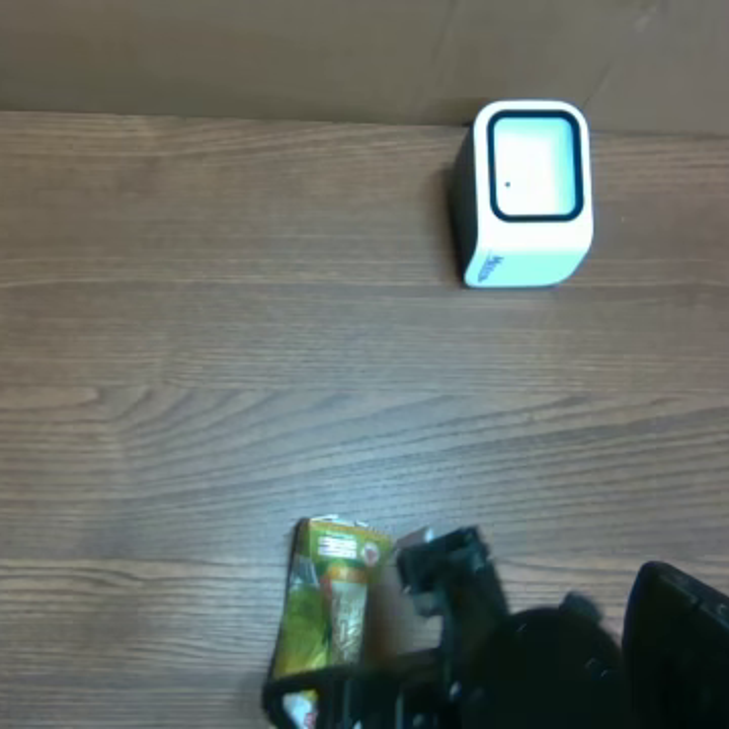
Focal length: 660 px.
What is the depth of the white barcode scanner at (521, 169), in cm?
49.7
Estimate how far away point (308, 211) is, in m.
0.55
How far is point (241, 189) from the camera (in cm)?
55.5
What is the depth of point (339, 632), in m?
0.41
